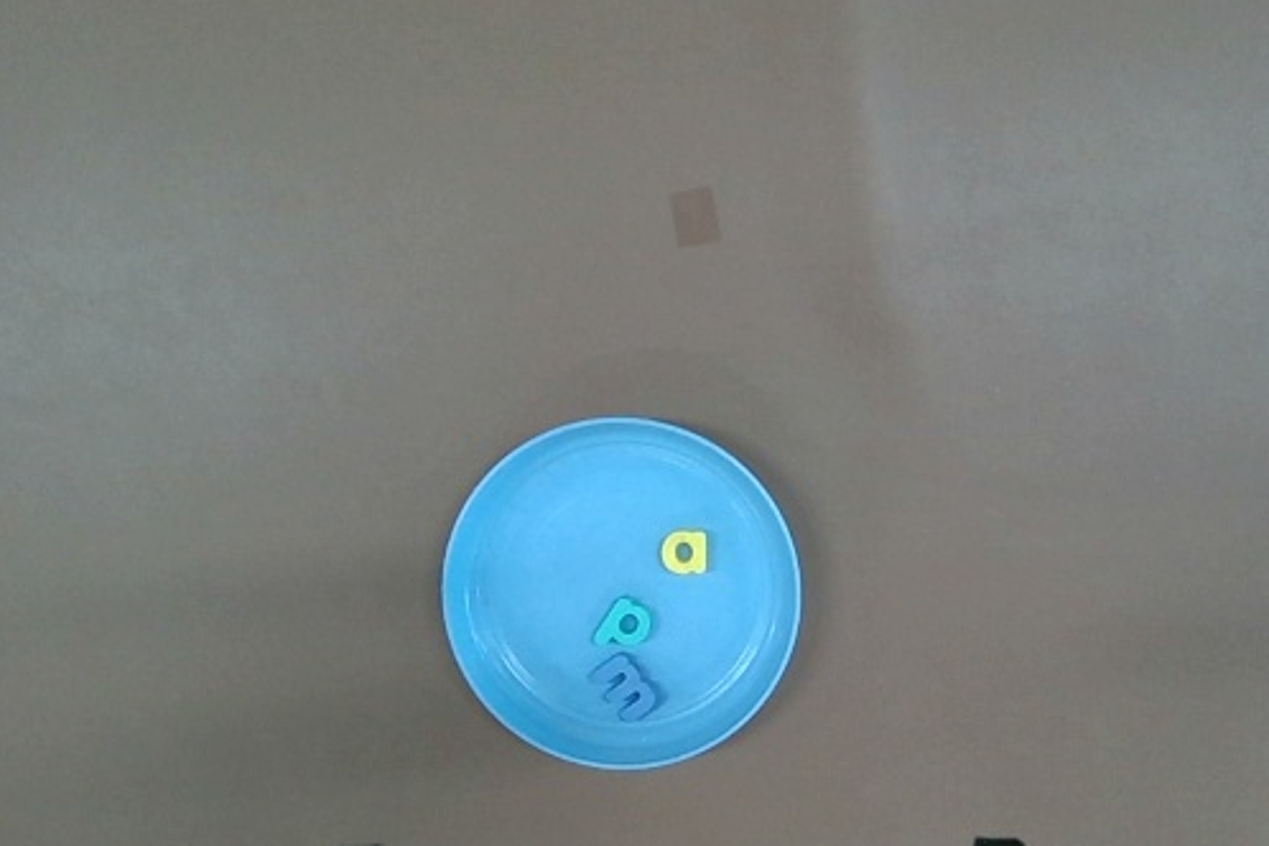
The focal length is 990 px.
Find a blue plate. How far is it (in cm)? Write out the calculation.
Pixel: (623, 572)
Opposite edges: (444, 593), (798, 593)
Apparent span = 798 - 444 = 354 px
Actual span ≈ 19.7 cm
Distance = focal length × actual span / apparent span = 990 × 19.7 / 354 = 55.1 cm
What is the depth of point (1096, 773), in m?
0.580
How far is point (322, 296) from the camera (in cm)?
55.0
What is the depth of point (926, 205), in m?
0.543
